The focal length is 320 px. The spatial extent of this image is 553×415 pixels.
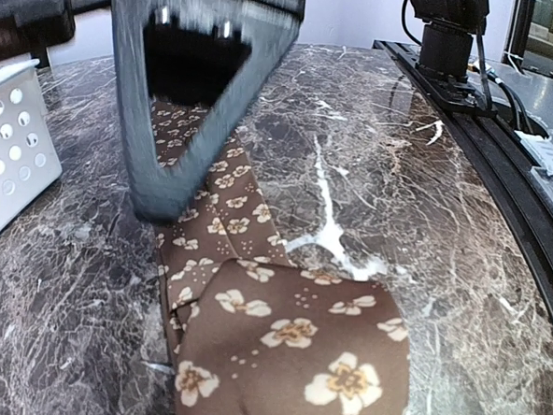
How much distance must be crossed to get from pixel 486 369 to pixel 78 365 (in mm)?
162

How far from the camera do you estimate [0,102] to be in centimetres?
12.6

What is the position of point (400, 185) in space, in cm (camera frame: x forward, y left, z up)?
(18.6, -7.6, 1.3)

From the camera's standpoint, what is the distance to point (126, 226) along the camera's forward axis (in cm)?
15.9

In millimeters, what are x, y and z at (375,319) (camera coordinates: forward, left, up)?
(61, -21, -23)

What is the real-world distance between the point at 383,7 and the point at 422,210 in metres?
0.50

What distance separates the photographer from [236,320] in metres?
0.07

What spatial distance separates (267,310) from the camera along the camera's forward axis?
0.217 feet

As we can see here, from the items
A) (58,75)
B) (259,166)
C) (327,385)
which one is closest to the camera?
(327,385)

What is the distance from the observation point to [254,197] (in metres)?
0.17

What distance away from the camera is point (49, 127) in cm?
26.2

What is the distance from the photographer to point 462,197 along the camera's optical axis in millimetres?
177

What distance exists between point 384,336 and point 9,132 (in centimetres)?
20.8

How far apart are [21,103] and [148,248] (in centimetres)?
12.0

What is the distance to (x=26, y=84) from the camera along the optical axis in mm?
140

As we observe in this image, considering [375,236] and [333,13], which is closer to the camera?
[375,236]

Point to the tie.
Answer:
[286, 355]

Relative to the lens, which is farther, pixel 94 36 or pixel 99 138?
pixel 94 36
